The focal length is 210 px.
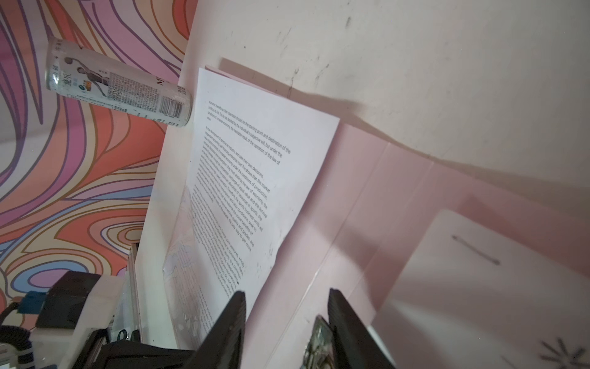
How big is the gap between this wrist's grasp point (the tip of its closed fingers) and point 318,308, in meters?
0.040

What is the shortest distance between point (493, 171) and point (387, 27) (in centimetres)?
8.1

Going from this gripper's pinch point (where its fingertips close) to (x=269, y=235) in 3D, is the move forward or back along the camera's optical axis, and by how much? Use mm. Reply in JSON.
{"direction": "forward", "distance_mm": 56}

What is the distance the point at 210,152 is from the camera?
23.6cm

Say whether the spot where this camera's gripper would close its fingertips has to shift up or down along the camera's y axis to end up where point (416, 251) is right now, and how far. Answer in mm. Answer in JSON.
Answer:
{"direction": "up", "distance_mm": 23}

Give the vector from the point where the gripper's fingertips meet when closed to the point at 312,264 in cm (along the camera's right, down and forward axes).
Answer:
(1.8, -0.4, 3.3)

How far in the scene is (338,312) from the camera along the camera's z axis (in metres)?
0.077

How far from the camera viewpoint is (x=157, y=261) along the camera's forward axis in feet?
1.225

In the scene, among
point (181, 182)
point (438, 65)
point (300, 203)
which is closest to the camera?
point (438, 65)

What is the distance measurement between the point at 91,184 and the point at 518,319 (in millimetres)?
615

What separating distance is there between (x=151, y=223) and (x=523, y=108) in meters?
0.509

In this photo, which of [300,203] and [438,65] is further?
[300,203]

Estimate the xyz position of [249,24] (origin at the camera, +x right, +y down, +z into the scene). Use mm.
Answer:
(-35, -150, 208)

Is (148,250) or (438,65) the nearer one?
(438,65)

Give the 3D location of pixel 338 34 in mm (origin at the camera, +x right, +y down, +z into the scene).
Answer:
(34, -87, 128)

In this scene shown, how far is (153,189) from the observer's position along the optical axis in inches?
17.23

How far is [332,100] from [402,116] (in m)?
0.043

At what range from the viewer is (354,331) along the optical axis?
6.8 centimetres

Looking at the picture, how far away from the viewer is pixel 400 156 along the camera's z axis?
3.78 inches

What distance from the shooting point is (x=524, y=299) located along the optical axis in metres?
0.067

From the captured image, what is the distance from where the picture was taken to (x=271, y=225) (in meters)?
0.150

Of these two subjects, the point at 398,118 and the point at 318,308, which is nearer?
the point at 398,118

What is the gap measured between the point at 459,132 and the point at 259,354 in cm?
17.9

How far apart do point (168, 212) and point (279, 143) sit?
286mm

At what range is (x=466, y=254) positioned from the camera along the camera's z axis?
0.255 feet

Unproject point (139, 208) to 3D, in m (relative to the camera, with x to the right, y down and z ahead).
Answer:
(-0.362, 0.057, 0.523)

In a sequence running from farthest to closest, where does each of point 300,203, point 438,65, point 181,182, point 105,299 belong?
1. point 181,182
2. point 105,299
3. point 300,203
4. point 438,65
